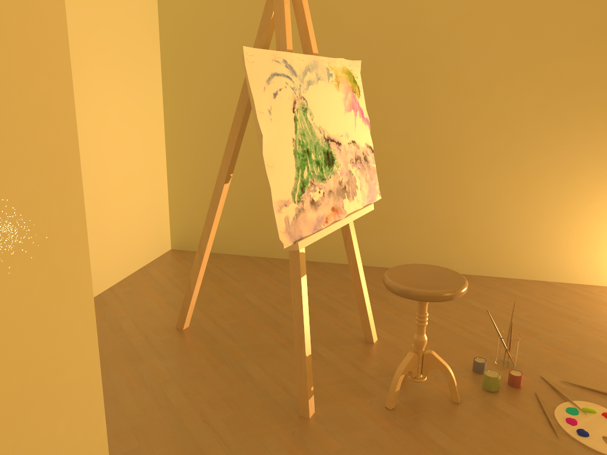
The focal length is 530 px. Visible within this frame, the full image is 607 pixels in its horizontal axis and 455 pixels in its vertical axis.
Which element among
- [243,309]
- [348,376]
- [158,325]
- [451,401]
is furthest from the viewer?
[243,309]

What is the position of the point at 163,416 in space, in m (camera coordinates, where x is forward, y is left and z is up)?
(2.15, 0.57, -0.77)

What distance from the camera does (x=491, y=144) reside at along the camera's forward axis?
3572 mm

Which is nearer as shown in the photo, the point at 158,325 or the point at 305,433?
the point at 305,433

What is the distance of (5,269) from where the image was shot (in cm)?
75

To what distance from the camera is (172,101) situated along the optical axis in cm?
401

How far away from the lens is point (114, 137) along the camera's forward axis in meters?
3.43

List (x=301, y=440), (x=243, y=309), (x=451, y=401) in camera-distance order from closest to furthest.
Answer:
(x=301, y=440) → (x=451, y=401) → (x=243, y=309)

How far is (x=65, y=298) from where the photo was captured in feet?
2.92

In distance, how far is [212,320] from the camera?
9.92 feet

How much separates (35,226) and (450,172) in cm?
324

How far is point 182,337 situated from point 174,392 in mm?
531

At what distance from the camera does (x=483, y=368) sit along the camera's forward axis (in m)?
2.49

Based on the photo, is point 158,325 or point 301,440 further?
point 158,325

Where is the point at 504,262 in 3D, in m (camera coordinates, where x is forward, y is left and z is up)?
(3.75, -1.44, -0.25)

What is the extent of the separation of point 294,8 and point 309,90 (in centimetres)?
38

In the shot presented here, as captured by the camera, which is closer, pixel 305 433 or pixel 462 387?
pixel 305 433

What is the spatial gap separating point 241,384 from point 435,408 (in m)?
0.86

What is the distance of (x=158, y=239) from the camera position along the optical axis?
13.5 feet

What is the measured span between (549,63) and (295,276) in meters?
2.38

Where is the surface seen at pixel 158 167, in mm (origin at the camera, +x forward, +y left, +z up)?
(4032, 1112, 457)

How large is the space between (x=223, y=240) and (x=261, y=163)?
717mm

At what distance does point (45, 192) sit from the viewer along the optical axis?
82 cm
